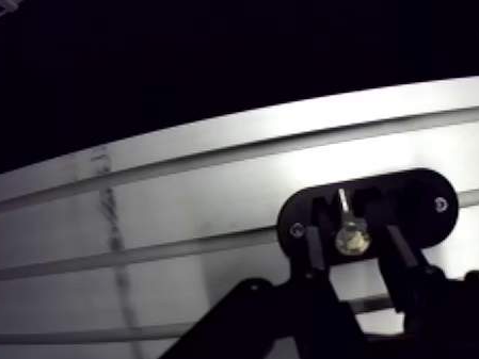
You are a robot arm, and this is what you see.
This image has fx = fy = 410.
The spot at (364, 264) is 0.0 centimeters above the work surface.
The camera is 23.4 centimeters above the work surface.
